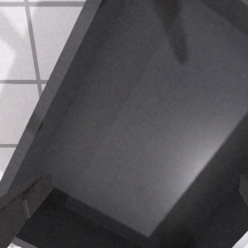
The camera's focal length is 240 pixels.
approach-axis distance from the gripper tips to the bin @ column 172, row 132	7.3 cm
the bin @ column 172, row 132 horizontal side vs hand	right
